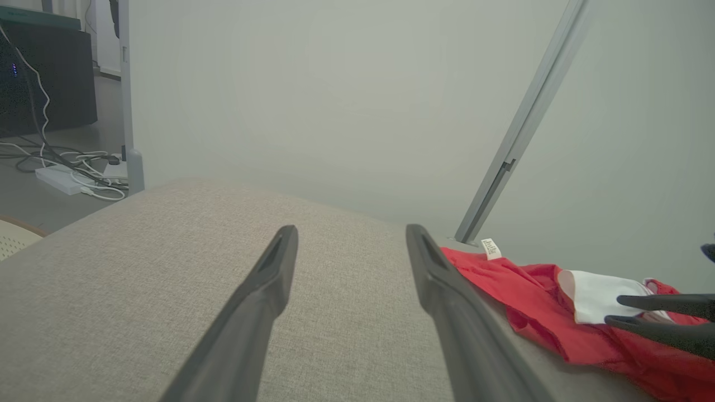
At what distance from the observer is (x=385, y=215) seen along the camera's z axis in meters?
0.799

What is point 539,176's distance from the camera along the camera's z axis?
2.406 feet

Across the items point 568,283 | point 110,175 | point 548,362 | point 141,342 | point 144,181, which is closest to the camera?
point 141,342

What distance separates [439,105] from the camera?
0.667m

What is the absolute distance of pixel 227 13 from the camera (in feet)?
1.974

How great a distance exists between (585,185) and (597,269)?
0.300m

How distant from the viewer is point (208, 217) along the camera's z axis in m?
0.357

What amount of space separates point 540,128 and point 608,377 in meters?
0.598

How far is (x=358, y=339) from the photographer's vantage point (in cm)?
24.5

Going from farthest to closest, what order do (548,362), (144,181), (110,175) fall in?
1. (110,175)
2. (144,181)
3. (548,362)

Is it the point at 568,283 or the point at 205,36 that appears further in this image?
the point at 205,36

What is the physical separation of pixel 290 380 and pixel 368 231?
0.259 metres

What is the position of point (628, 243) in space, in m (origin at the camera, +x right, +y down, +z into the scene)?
(0.813, 0.081, 0.791)

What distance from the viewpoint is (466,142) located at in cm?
70.2

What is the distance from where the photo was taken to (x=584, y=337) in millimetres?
282

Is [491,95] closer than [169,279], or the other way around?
[169,279]

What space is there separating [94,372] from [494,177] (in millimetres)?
815

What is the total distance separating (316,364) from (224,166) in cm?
69.4

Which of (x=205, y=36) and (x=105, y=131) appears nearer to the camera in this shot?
(x=205, y=36)

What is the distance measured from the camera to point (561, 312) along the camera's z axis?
312mm

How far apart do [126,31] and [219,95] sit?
0.849 ft

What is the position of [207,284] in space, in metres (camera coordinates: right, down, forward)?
(-0.142, 0.065, 0.256)

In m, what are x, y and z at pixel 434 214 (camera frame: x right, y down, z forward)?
(0.220, -0.005, 0.791)
